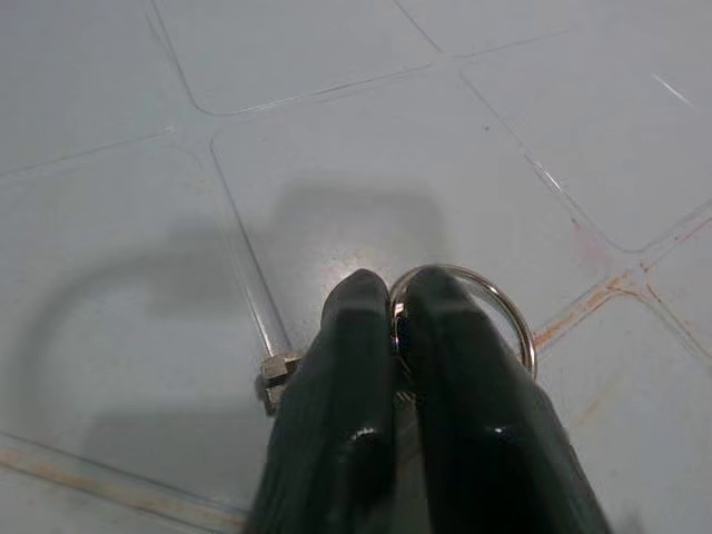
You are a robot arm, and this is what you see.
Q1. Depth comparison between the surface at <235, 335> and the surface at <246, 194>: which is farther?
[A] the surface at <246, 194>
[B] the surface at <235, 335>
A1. [A] the surface at <246, 194>

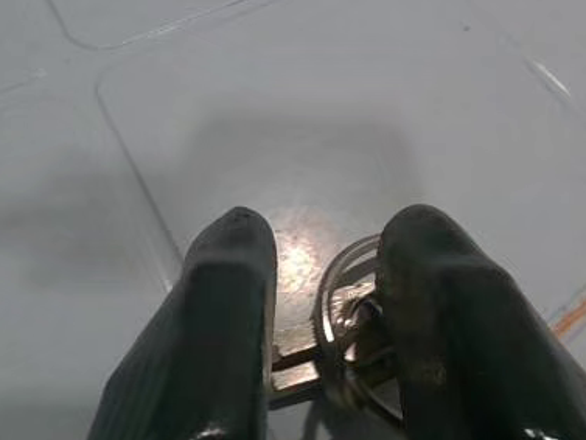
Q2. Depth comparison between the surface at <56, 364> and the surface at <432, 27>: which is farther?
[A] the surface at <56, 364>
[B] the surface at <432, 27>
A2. [B] the surface at <432, 27>

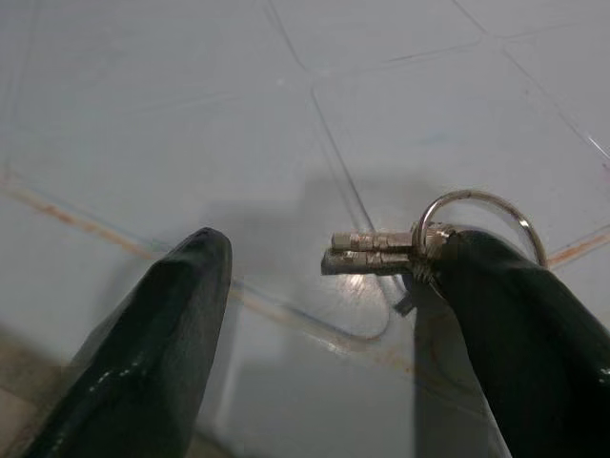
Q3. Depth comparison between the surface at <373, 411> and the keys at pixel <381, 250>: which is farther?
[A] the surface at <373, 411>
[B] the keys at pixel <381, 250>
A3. [B] the keys at pixel <381, 250>

